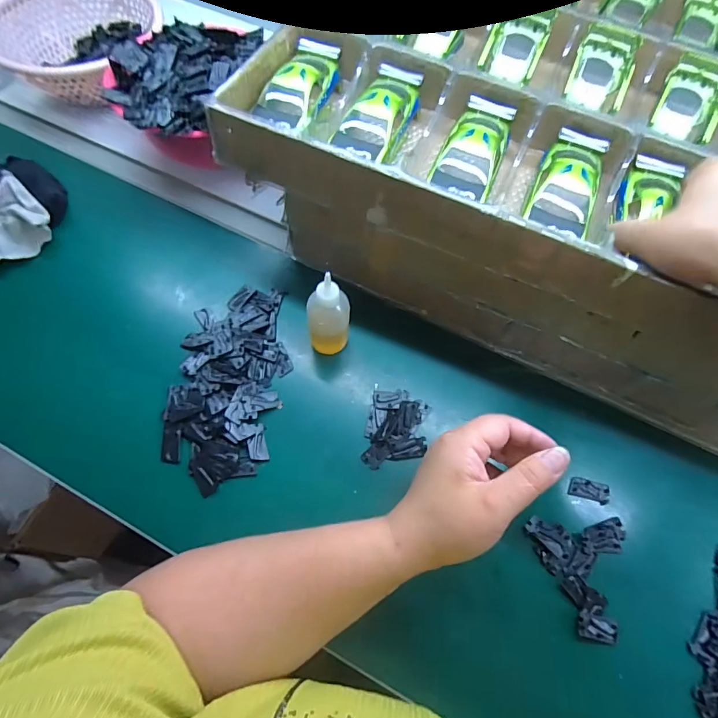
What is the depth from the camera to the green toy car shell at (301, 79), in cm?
38.4
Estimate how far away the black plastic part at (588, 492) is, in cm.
38.5
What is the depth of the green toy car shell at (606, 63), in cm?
41.6
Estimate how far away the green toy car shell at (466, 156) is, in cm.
36.1
